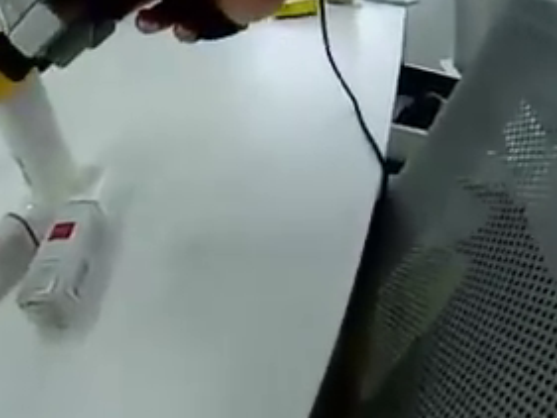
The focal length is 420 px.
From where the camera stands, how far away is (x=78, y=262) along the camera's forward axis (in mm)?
213

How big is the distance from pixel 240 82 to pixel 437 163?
295 mm

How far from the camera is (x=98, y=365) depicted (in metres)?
0.18

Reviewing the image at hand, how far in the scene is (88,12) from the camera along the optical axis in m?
0.21

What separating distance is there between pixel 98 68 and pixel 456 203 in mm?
578

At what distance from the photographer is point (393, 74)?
0.50 metres

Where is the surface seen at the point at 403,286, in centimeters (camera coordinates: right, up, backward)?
(6.7, -3.7, -21.5)

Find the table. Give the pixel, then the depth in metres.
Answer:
[191,284], 0.224 metres

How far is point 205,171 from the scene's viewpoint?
0.32 meters

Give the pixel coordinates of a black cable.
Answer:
(343, 84)

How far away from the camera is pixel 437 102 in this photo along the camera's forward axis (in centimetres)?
64.9

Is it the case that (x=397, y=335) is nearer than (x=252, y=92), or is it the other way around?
(x=397, y=335)

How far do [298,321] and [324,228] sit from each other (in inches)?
2.92

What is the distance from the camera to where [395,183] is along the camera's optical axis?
290 mm

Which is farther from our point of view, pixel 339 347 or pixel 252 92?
pixel 252 92

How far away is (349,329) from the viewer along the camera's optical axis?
0.713 feet

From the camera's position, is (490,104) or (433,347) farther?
(490,104)

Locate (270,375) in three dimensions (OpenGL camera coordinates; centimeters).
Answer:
(-0.2, -7.5, -18.0)

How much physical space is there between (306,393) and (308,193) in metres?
0.15
